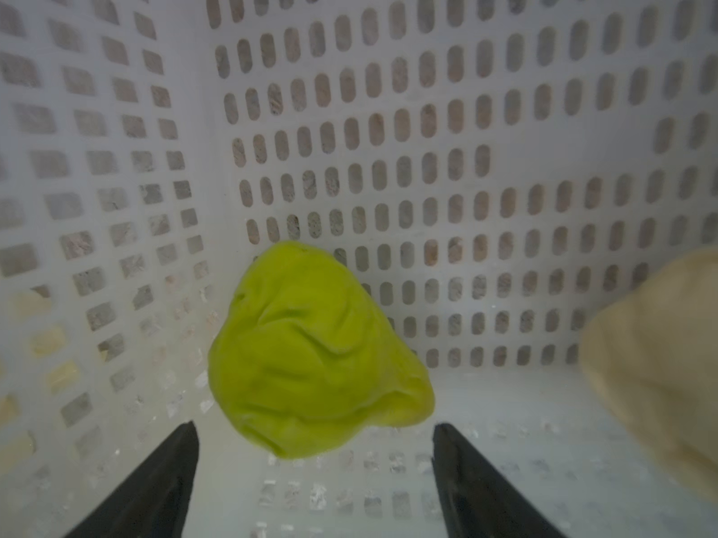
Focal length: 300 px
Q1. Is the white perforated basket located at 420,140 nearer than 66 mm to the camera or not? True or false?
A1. False

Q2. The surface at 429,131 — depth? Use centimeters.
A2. 11.7 cm

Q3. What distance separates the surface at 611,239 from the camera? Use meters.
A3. 0.129 m

